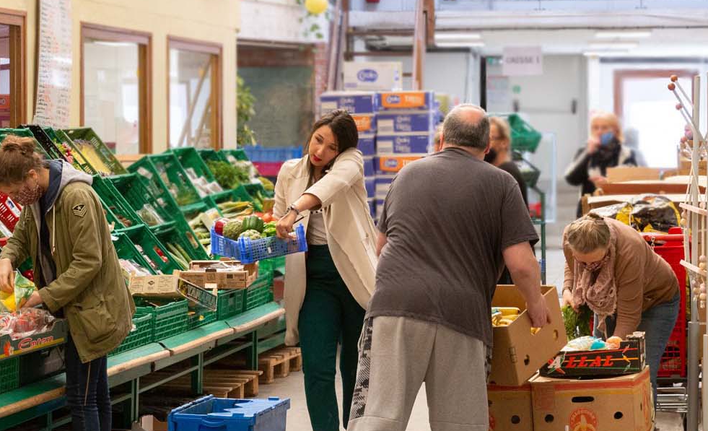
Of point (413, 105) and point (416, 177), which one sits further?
point (413, 105)

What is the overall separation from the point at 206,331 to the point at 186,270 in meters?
0.55

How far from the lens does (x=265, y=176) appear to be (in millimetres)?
14445

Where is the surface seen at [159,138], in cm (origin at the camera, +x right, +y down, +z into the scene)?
(-182, -72, 1195)

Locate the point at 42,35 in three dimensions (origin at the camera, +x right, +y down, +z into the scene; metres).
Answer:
(-2.34, -1.36, 9.58)

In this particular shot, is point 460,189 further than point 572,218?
No

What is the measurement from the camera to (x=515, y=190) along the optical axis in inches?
201

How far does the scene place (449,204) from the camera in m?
5.09

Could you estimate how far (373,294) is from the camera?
5.32 metres

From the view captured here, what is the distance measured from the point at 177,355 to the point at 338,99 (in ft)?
17.2

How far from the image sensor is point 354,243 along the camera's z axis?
243 inches

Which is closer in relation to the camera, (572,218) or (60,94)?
(60,94)

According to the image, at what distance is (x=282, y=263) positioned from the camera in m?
10.8

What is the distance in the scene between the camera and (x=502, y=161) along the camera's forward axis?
8.30 m

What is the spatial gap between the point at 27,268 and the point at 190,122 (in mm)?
5864

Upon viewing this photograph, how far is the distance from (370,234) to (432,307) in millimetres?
1312

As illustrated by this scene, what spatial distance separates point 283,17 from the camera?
59.0 ft

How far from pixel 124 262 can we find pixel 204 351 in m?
0.76

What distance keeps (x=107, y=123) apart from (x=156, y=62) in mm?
917

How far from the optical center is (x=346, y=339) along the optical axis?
634 centimetres

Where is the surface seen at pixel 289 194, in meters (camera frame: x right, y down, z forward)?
(-0.32, -0.11, 6.44)

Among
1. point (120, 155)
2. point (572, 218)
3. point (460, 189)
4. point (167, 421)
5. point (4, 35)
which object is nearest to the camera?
point (460, 189)

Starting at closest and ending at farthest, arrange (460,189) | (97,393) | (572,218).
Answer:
(460,189), (97,393), (572,218)
